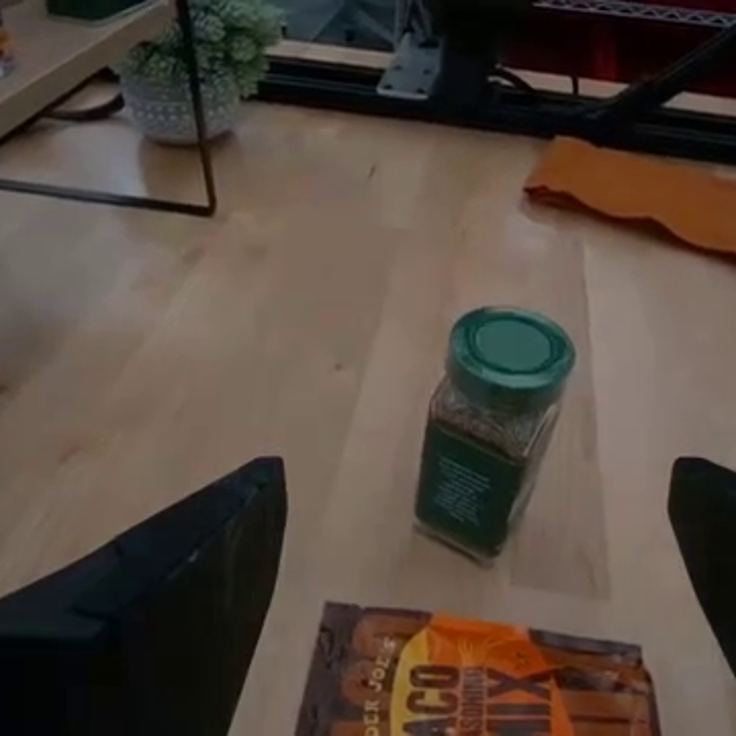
Query: The green-lidded jar at pixel x=489, y=432: how wide? (Unit: millimeters)
Result: 44 mm
